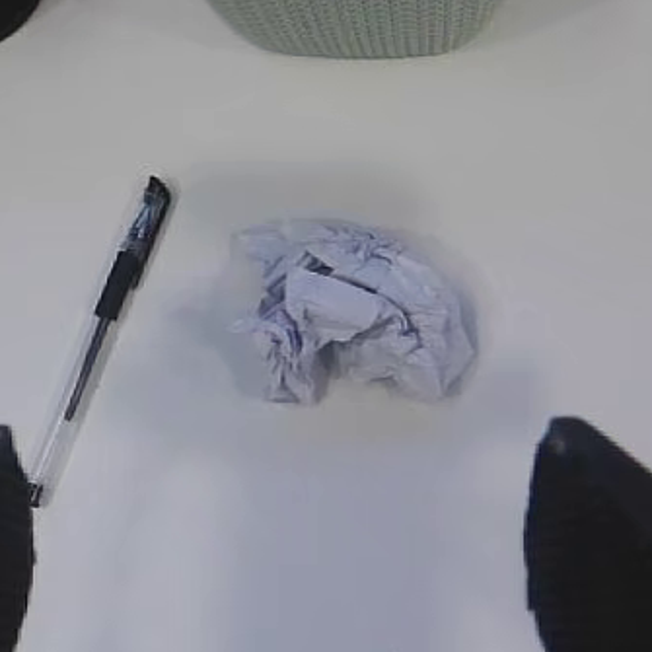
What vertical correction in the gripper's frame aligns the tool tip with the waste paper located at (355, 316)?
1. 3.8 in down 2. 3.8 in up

1

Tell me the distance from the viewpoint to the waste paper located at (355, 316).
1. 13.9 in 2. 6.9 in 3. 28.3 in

1

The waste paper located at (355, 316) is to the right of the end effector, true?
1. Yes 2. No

1

